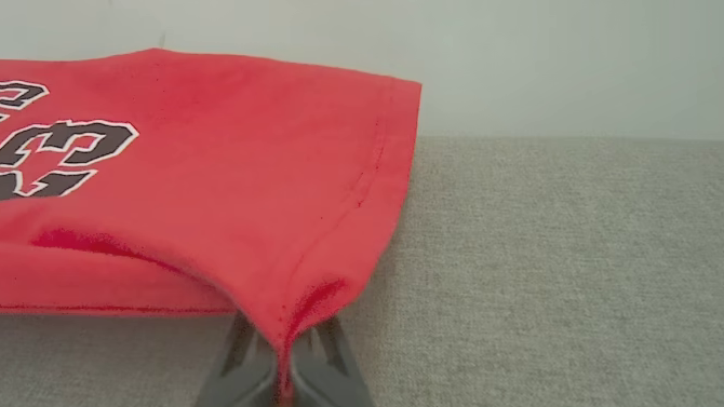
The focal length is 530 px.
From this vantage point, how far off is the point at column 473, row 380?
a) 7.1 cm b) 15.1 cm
b

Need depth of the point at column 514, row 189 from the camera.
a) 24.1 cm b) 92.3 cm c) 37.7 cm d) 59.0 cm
a

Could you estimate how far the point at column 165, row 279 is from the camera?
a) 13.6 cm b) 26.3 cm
a

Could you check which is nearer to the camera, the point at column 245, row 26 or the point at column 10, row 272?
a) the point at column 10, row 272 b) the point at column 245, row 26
a

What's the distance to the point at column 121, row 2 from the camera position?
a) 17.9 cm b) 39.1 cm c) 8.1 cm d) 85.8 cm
b

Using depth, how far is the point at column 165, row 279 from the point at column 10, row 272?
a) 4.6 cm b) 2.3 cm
a

